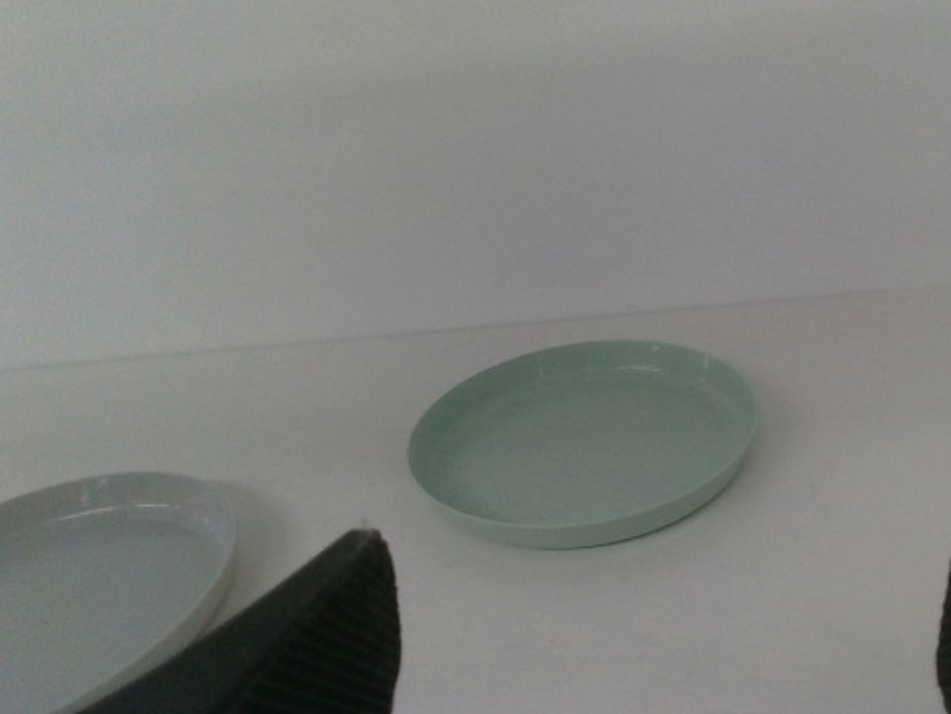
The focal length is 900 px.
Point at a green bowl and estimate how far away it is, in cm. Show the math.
Position in the image: (585, 439)
Endpoints: (421, 486), (753, 403)
Apparent size = √((753 − 421)² + (486 − 403)²) = 342 px
True size ≈ 17.9 cm
Depth = focal length × true size ÷ apparent size = 900 × 17.9 ÷ 342 = 47.1 cm
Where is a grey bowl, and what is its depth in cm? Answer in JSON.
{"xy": [84, 559], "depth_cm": 44.4}
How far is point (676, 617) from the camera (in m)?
0.36
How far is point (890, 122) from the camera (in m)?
0.57
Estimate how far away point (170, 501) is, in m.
0.47
